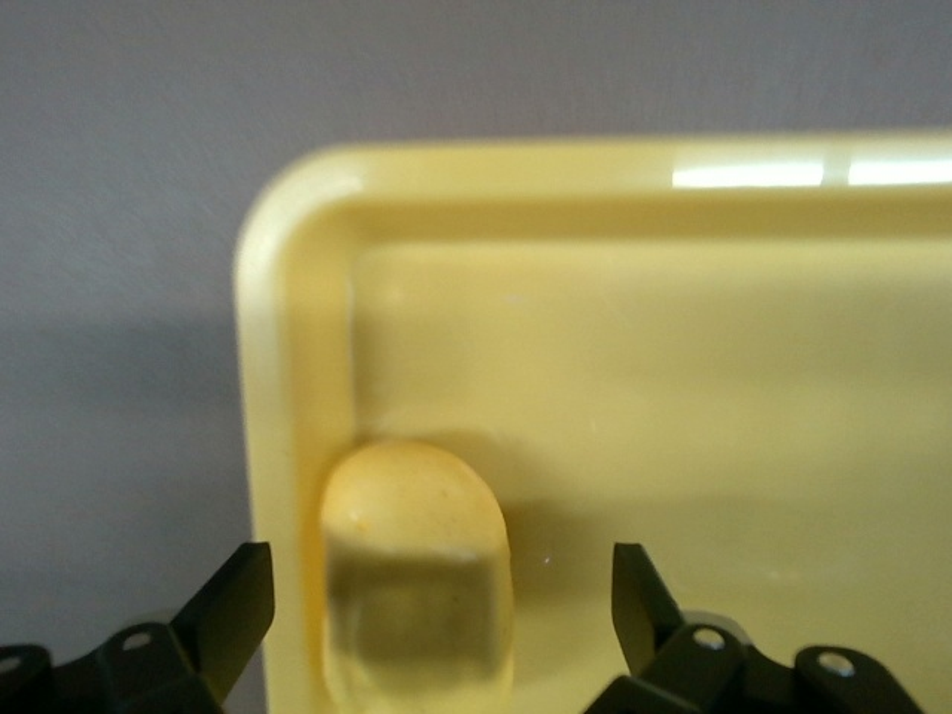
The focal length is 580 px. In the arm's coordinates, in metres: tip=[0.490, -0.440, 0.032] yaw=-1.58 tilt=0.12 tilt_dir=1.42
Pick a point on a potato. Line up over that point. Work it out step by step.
Potato: pixel (417, 551)
Going straight down, the gripper lands at: (446, 575)
Gap right in the image ≈ -0.008 m
Gap up in the image ≈ 0.008 m
Image right, in the arm's axes = (cos(yaw), sin(yaw)) = (cos(-1.58), sin(-1.58)) = (-0.009, -1.000)
Image up, in the arm's axes = (-sin(yaw), cos(yaw)) = (1.000, -0.009)
Move = gap right × image right + gap up × image up = -0.008 × (-0.009, -1.000) + 0.008 × (1.000, -0.009) = (0.008, 0.008) m
Target = tip + move = (0.490, -0.440) + (0.008, 0.008) = (0.498, -0.432) m
Length of the move = √(0.008² + 0.008²) = 0.011 m
Lined up to begin with (within 0.02 m)? 0.011 < 0.02, so yes
